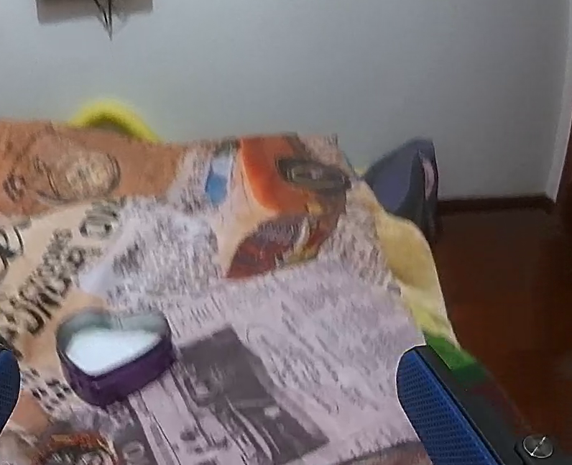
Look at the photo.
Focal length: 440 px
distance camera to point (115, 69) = 139 centimeters
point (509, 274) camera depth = 159 centimeters
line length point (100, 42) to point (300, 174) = 99 centimeters
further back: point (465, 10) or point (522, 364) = point (465, 10)
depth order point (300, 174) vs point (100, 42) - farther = point (100, 42)
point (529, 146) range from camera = 187 centimeters
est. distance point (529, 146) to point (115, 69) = 184 centimeters
